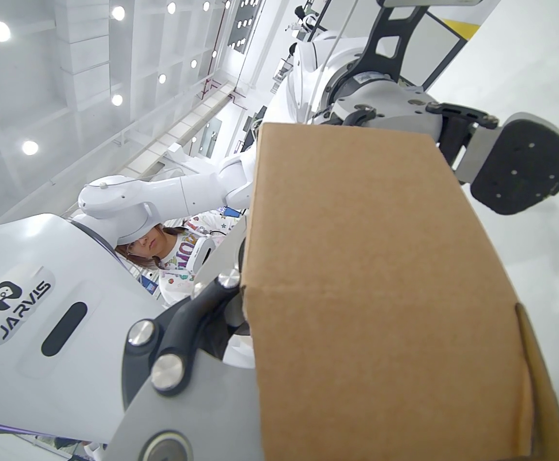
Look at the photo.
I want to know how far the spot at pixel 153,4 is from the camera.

369.0 centimeters

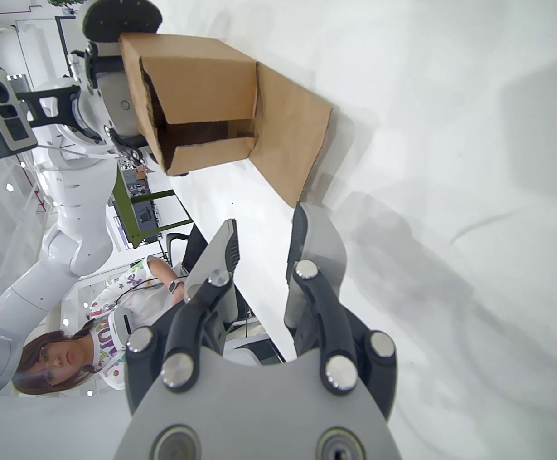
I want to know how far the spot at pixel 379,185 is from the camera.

10.8 centimeters

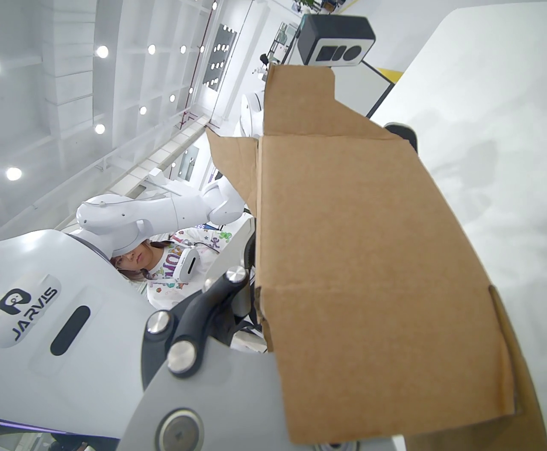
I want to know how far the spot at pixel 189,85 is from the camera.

652.3 centimeters

